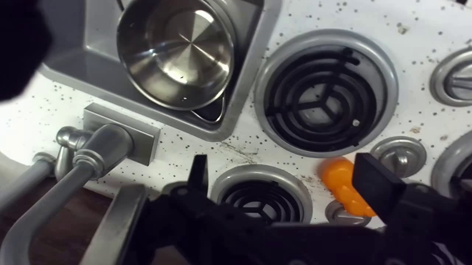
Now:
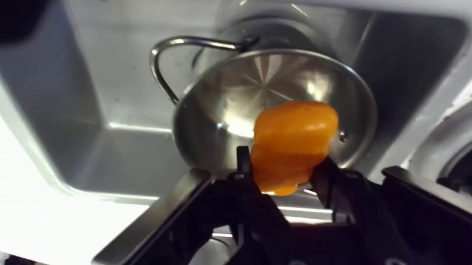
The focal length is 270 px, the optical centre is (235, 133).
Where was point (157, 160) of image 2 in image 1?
[108, 73]
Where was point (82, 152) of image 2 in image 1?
[60, 50]
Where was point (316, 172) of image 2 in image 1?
on the gripper
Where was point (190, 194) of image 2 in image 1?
on the gripper
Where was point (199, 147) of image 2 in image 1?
[132, 52]
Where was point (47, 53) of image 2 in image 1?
out of view
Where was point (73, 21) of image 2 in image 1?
out of view
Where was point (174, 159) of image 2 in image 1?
[119, 76]
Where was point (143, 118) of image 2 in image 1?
[111, 47]
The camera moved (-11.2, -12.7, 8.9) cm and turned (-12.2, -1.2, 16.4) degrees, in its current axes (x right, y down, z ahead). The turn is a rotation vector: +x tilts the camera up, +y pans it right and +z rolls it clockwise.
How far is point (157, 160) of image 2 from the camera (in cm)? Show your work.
Same point in image 1: (108, 73)
Lens distortion: small
Corrected for the turn = (108, 73) rotated by (12.2, 1.2, -16.4) degrees = (87, 51)
Disparity in y = 51 - 160 = -109 px
Pixels from centre = 51 - 133 = -82 px
Depth = (focal length * move down - pixels from centre * move ahead) / disparity = (270 * (-12.7) - (-82) * 8.9) / (-109) = (-3429 - (-729.8)) / (-109) = -2699.2 / (-109) = 24.8 cm
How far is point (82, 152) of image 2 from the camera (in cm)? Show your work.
Same point in image 1: (60, 50)
Lens distortion: small
Corrected for the turn = (60, 50) rotated by (12.2, 1.2, -16.4) degrees = (30, 42)
Disparity in y = 42 - 152 = -110 px
Pixels from centre = 42 - 133 = -91 px
Depth = (focal length * move down - pixels from centre * move ahead) / disparity = (270 * (-12.7) - (-91) * 8.9) / (-110) = (-3429 - (-809.9)) / (-110) = -2619.1 / (-110) = 23.8 cm
